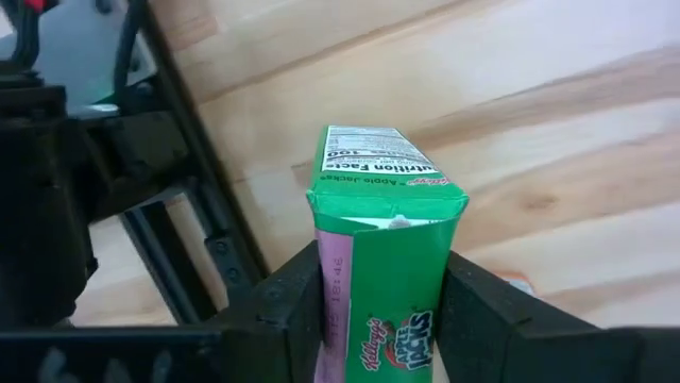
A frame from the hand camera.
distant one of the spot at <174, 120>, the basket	Can't see any basket.
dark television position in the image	Not in frame.
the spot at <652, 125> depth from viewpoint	0.188 m.
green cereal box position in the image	<385, 250>
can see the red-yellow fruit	No.
